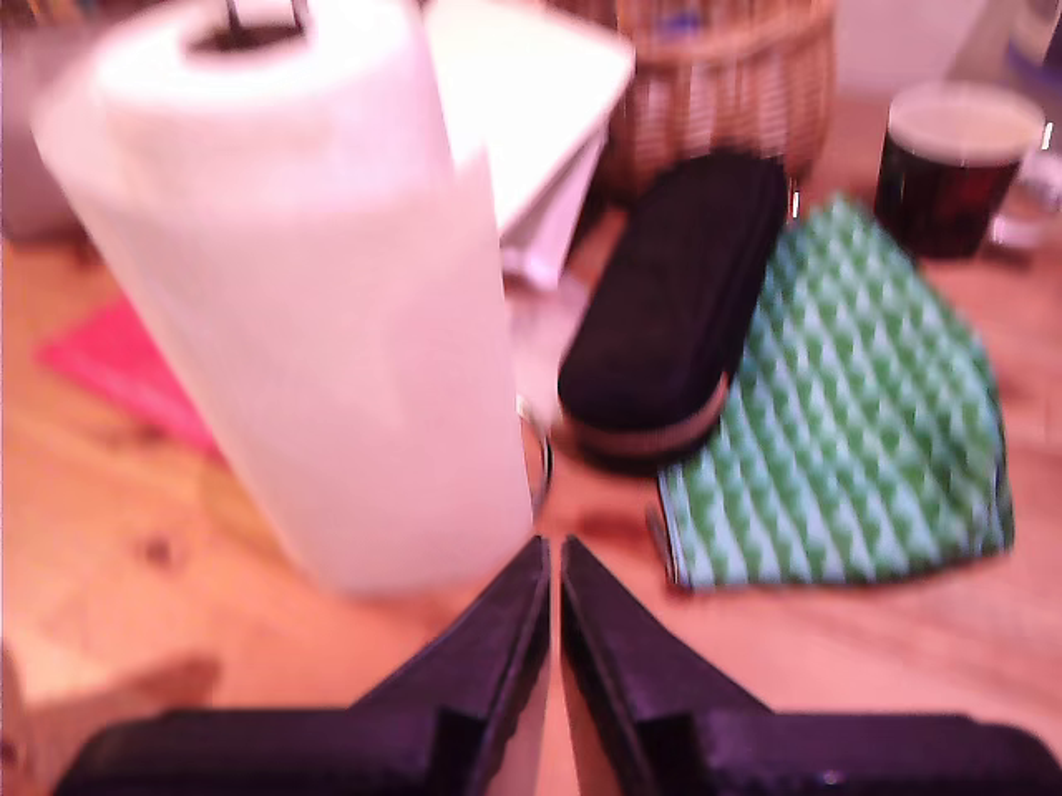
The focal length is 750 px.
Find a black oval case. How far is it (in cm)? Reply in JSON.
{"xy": [672, 315], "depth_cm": 36.0}
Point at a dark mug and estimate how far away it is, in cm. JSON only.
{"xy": [961, 166], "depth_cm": 41.4}
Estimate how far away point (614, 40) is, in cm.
44.7
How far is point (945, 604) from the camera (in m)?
0.311
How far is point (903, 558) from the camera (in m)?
0.299
